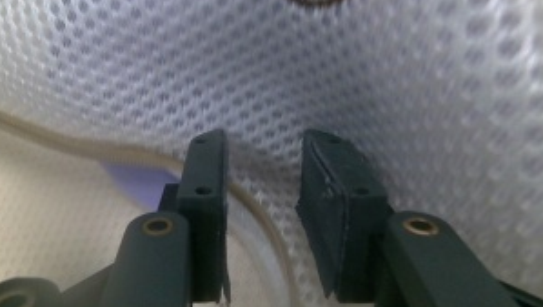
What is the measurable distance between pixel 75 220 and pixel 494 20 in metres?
0.12

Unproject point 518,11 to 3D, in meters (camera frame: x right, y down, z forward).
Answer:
(0.042, -0.025, 0.072)

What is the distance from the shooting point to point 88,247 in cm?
11.1

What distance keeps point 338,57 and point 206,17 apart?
0.04 metres

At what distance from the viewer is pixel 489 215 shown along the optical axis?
83 millimetres

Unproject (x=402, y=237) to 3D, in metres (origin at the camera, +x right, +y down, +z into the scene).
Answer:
(0.022, 0.014, 0.070)

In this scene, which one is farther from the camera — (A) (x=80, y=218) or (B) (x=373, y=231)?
(A) (x=80, y=218)

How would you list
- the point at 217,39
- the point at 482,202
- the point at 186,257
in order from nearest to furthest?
the point at 186,257, the point at 482,202, the point at 217,39

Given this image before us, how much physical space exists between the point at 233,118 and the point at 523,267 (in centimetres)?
6.9

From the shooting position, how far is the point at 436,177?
86 millimetres

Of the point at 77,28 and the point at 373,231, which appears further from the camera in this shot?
the point at 77,28

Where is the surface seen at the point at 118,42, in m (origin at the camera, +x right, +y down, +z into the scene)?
(-0.048, -0.035, 0.118)

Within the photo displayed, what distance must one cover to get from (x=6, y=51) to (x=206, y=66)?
0.256ft

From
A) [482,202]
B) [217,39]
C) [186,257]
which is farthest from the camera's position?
[217,39]

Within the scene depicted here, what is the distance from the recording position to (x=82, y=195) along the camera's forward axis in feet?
0.41

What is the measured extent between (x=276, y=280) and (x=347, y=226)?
29mm

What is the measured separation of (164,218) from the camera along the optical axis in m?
0.07

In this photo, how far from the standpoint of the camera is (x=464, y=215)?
0.281 feet

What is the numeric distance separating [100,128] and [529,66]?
10.9 centimetres

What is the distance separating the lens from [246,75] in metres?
0.10

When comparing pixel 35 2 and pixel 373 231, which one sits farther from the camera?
pixel 35 2

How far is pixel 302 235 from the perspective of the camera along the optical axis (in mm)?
97

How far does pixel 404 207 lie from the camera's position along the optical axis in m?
0.09
